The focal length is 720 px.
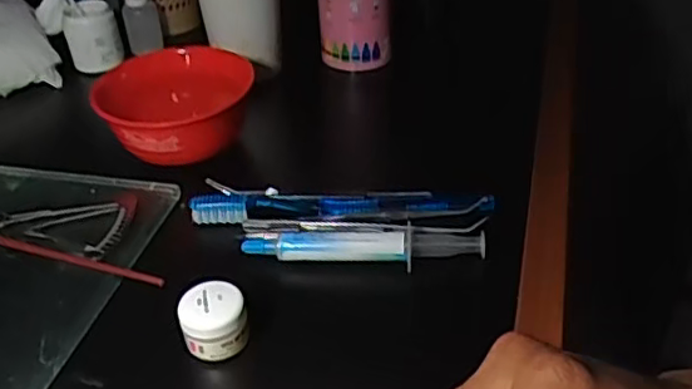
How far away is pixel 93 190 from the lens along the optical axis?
47.5 cm

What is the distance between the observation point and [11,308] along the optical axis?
1.285 ft

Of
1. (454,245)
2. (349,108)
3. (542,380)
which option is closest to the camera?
(542,380)

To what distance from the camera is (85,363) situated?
0.366 m

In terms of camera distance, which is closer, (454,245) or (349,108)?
(454,245)

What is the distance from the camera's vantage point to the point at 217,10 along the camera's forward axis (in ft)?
1.901

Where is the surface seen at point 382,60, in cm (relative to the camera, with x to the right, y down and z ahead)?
(3.1, -11.3, 61.2)

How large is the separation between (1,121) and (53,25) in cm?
9.5

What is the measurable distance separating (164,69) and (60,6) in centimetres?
17.1

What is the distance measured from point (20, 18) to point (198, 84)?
0.682 ft

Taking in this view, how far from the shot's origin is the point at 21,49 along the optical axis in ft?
1.955

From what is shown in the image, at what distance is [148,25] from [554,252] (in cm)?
42.2

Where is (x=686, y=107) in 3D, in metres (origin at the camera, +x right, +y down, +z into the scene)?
(0.477, -0.122, 1.016)

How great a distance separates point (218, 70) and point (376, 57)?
0.139 m

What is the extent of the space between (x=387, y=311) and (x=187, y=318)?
12.1 cm

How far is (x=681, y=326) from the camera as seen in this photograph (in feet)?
3.702

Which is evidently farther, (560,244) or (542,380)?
(560,244)

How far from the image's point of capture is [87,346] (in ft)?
1.225

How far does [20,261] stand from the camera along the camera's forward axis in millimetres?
417

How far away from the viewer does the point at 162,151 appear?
47.6 cm

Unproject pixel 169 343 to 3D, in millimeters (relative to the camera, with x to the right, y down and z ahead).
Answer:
(-91, 76, 373)

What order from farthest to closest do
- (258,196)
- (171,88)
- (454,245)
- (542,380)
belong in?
1. (171,88)
2. (258,196)
3. (454,245)
4. (542,380)

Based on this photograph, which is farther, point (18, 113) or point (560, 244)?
point (18, 113)
